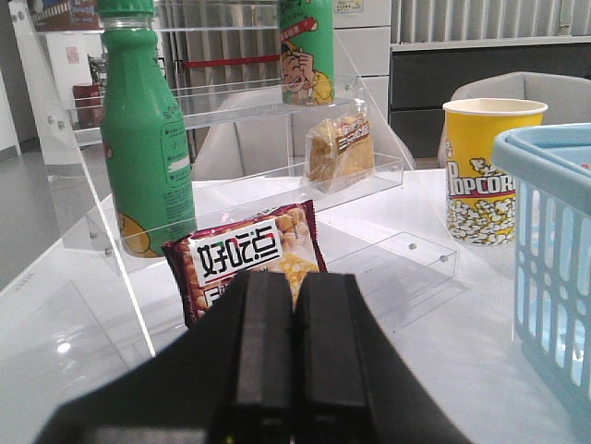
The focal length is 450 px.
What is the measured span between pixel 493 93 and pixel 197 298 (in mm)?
1018

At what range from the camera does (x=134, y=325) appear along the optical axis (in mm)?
464

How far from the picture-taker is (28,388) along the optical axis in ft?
1.26

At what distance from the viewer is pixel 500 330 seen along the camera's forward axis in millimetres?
430

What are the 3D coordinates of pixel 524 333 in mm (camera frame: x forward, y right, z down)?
(391, 195, 113)

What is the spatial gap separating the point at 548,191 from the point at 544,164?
1.9cm

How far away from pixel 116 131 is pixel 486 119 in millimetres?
404

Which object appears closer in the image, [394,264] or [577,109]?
[394,264]

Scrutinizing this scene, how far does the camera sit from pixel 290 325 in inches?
3.72

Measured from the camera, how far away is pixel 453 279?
0.52 meters

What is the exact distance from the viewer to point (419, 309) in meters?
0.47

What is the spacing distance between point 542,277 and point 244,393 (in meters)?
0.33

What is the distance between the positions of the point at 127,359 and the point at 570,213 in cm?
37.6

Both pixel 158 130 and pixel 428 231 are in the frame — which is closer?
pixel 158 130

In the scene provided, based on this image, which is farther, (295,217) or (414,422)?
(295,217)

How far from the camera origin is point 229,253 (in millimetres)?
359

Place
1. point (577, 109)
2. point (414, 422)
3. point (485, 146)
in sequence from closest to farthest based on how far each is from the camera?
point (414, 422) < point (485, 146) < point (577, 109)

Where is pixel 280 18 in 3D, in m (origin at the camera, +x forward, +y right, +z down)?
(0.520, -0.018, -0.208)

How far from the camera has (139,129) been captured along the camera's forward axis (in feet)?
1.12

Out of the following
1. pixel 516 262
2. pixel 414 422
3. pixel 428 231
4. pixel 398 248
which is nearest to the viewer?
pixel 414 422

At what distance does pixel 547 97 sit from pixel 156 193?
41.38 inches

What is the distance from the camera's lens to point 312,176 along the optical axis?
518 mm

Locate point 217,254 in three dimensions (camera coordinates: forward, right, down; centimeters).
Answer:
(35.3, -6.1, 4.2)
